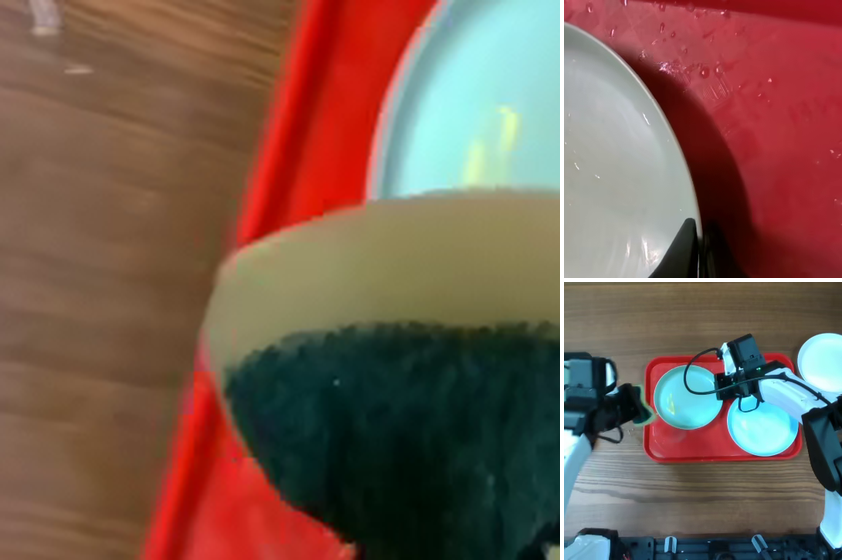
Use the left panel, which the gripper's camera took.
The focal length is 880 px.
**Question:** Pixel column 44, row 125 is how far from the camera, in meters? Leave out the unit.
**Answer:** 0.229

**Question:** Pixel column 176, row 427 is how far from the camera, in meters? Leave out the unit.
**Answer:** 0.244

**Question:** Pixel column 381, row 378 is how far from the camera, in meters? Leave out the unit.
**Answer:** 0.074

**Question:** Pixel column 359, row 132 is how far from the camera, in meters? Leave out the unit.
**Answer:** 0.246

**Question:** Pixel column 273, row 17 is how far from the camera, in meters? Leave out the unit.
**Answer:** 0.238

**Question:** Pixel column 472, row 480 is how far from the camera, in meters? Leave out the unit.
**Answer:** 0.075

